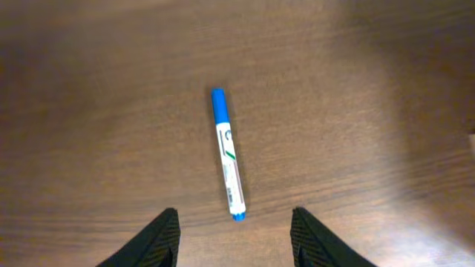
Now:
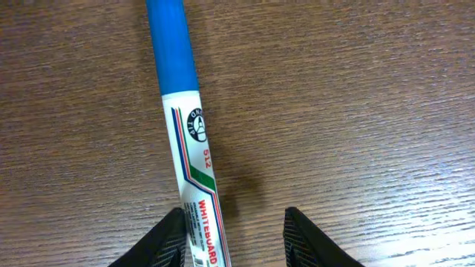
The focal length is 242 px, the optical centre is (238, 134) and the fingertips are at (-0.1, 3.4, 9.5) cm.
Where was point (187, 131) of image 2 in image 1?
[225, 137]
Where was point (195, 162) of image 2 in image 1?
[228, 148]
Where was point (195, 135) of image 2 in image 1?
[227, 138]
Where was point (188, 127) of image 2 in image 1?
[225, 136]
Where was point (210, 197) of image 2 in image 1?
[233, 162]
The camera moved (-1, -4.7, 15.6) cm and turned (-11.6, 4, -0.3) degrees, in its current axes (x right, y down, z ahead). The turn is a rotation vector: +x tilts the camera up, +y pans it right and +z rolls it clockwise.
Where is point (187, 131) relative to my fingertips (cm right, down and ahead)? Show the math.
Match in image 1: (225, 137)
Lens distortion: small
Without the rotation = (225, 137) rotated by (11.6, -4, 0.3) degrees = (208, 87)
Parallax in y = 87 − 131 = -44 px
Pixels from centre = 87 − 134 = -47 px
Depth = (focal length × move down − pixels from centre × move ahead) / parallax = (242 × (-4.7) − (-47) × 15.6) / (-44) = (-1137.4 − (-733.2)) / (-44) = -404.2 / (-44) = 9.2 cm
Right of the camera = (x − centre x) × depth / focal length = (187 − 238) × 9.2 / 242 = -1.9 cm
Down from the camera = (y − centre y) × depth / focal length = (131 − 134) × 9.2 / 242 = -0.1 cm
From the fingertips = (right, down, depth) − fingertips = (-1.9, -0.1, 9.2) − (-0.1, 3.4, 9.5) = (-1.8, -3.5, -0.3) cm
Between the fingers? no
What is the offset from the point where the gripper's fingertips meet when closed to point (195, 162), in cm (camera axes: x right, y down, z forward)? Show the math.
Match in image 1: (228, 148)
Lens distortion: small
Without the rotation = (228, 148) rotated by (11.6, -4, 0.3) degrees = (211, 99)
Parallax in y = 99 − 162 = -63 px
Pixels from centre = 99 − 134 = -35 px
Depth = (focal length × move down − pixels from centre × move ahead) / parallax = (242 × (-4.7) − (-35) × 15.6) / (-63) = (-1137.4 − (-546)) / (-63) = -591.4 / (-63) = 9.4 cm
Right of the camera = (x − centre x) × depth / focal length = (195 − 238) × 9.4 / 242 = -1.7 cm
Down from the camera = (y − centre y) × depth / focal length = (162 − 134) × 9.4 / 242 = 1.1 cm
From the fingertips = (right, down, depth) − fingertips = (-1.7, 1.1, 9.4) − (-0.1, 3.4, 9.5) = (-1.6, -2.3, -0.1) cm
Between the fingers? no
